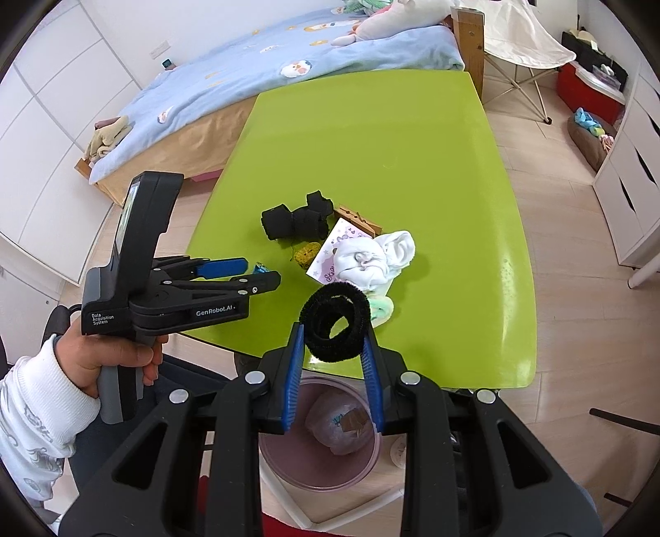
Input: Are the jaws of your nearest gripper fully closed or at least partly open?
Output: Partly open
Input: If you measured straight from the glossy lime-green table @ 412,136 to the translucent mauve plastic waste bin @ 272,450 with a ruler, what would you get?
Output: 0.56 m
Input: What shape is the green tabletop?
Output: It is roughly rectangular with rounded corners.
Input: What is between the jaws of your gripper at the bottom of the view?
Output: A fuzzy black ring
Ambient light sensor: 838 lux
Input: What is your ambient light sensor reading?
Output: 838 lux
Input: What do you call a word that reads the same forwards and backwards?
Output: A word that reads the same in both directions is called a palindrome.
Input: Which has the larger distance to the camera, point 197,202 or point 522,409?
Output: point 197,202
